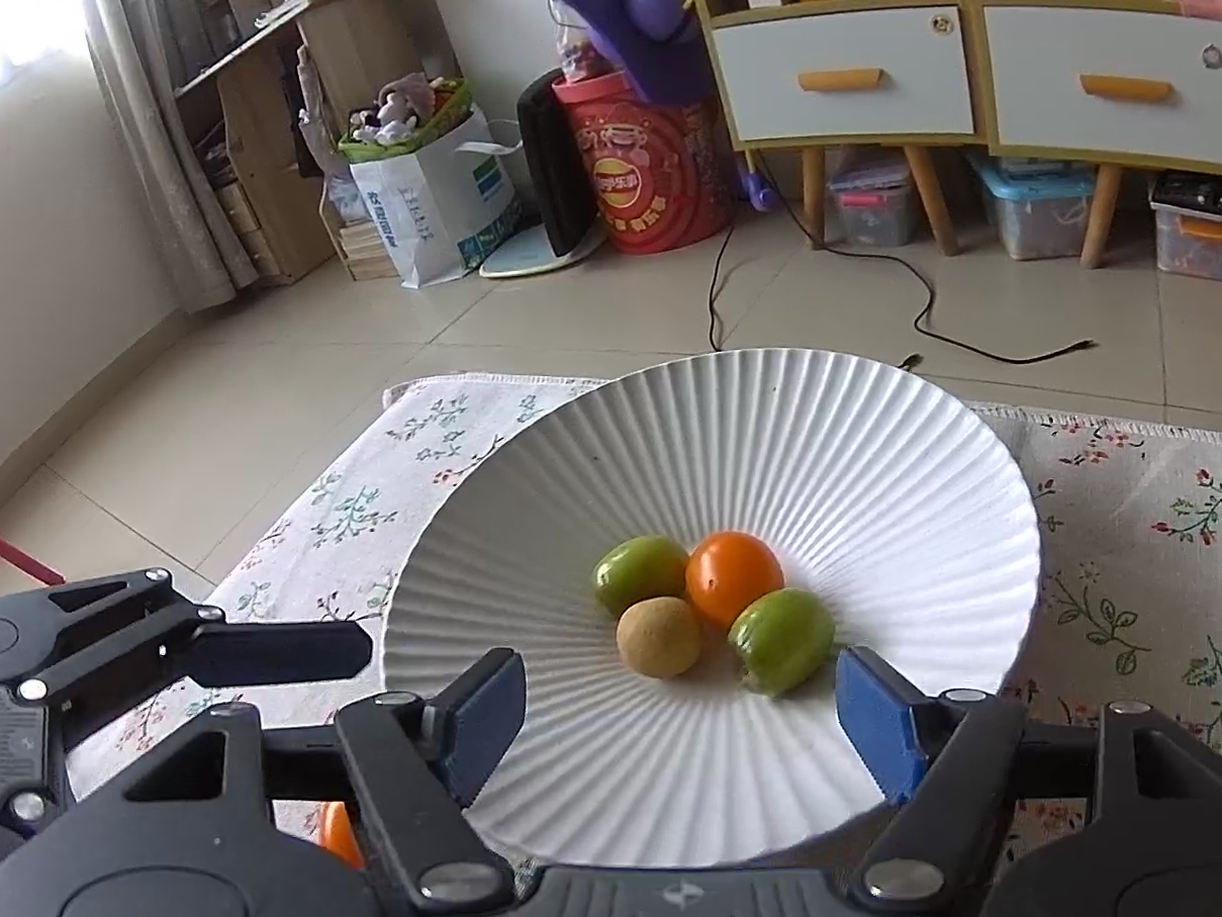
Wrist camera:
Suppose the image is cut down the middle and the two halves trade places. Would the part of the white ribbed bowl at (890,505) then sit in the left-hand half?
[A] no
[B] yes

[B]

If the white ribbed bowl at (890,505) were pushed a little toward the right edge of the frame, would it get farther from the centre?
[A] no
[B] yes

[B]

